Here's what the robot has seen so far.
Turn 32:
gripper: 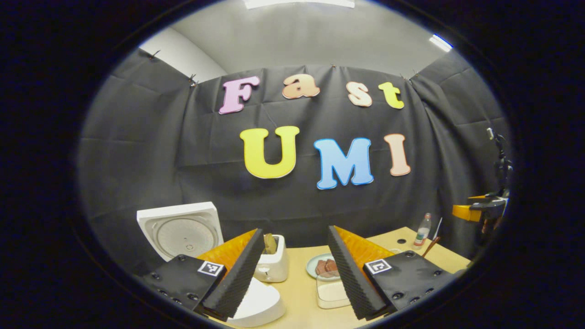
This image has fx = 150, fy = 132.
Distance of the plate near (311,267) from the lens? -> 52.6 cm
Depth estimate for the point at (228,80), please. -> 91.9 cm
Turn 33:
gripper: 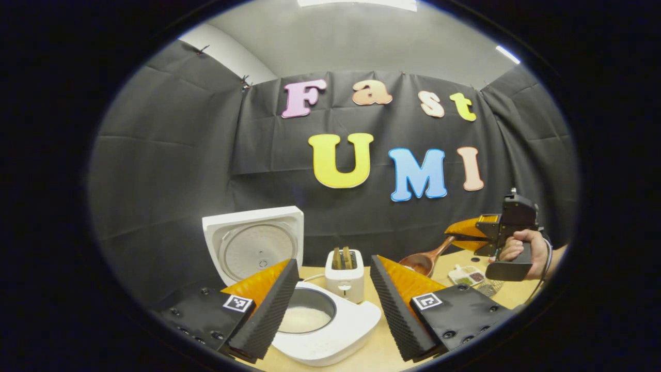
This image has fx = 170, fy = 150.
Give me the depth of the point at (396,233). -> 84.9 cm
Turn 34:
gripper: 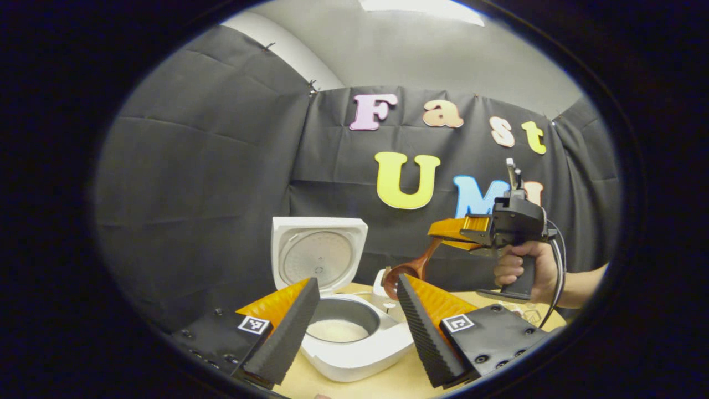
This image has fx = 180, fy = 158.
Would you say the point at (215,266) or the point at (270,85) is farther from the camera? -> the point at (270,85)
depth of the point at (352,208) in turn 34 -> 99.4 cm
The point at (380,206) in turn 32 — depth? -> 79.3 cm
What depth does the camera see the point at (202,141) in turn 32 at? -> 86.1 cm
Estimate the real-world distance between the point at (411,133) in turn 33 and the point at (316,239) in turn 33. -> 89.6 cm
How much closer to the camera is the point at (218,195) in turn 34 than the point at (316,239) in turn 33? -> 25.8 cm
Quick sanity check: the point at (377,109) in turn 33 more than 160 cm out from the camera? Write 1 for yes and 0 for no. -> 0
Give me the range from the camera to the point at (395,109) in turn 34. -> 99.4 cm
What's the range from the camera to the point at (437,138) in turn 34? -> 89.7 cm
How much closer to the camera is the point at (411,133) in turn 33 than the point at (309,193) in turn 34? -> 21.8 cm
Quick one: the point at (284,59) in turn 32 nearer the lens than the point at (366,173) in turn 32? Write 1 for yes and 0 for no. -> 0
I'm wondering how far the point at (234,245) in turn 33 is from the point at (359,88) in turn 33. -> 114.0 cm
